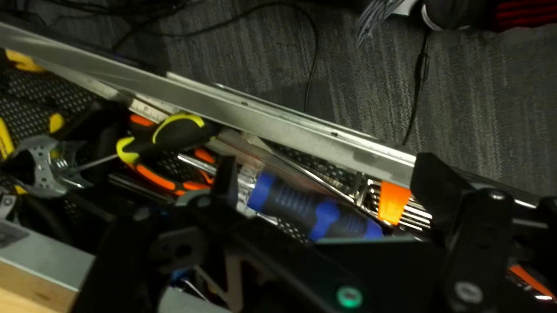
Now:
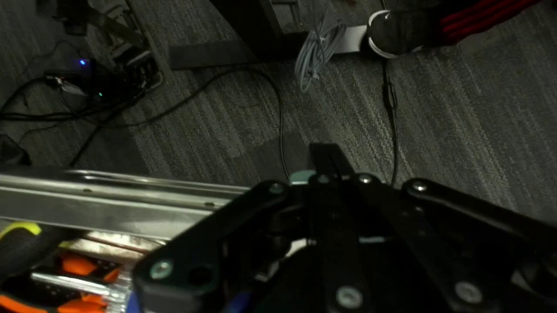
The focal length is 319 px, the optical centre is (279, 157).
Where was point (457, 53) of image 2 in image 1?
[498, 41]
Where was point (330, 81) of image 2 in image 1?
[370, 39]
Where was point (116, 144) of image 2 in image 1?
[148, 51]
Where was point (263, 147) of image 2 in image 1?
[290, 88]
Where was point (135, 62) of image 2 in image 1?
out of view
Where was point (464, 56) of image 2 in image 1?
[504, 46]
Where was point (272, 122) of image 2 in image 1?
[304, 66]
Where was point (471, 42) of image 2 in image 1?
[516, 33]
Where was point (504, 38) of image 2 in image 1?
[547, 37]
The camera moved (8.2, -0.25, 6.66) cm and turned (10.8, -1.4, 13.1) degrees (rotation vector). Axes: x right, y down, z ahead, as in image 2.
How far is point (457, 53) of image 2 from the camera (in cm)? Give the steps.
Match in image 1: (498, 41)
Lens distortion: small
With the camera's turn undone = (498, 41) rotated by (-10.8, 1.4, -13.1) degrees = (472, 59)
Disparity in x = 472 − 457 = 15 px
Pixels from centre = 472 − 279 = 193 px
Depth = (focal length × move right − pixels from centre × move ahead) / disparity = (319 × 8.2 − 193 × 6.66) / 15 = (2615.8 − 1285.38) / 15 = 1330.42 / 15 = 88.7 cm
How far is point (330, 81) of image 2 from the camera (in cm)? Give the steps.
Match in image 1: (370, 39)
Lens distortion: small
With the camera's turn undone = (370, 39) rotated by (-10.8, 1.4, -13.1) degrees = (352, 85)
Disparity in x = 352 − 330 = 22 px
Pixels from centre = 352 − 279 = 73 px
Depth = (focal length × move right − pixels from centre × move ahead) / disparity = (319 × 8.2 − 73 × 6.66) / 22 = (2615.8 − 486.18) / 22 = 2129.62 / 22 = 96.8 cm
